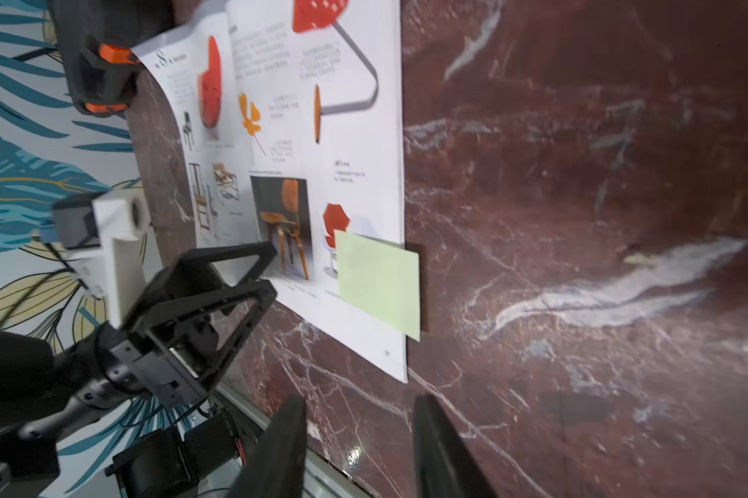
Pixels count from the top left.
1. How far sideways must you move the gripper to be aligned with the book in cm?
Left by 6.3 centimeters.
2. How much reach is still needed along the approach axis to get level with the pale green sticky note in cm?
Approximately 12.0 centimeters.
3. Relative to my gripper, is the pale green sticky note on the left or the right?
Right.
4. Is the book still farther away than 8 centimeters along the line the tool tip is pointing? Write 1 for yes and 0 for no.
1
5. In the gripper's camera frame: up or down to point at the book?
Up.
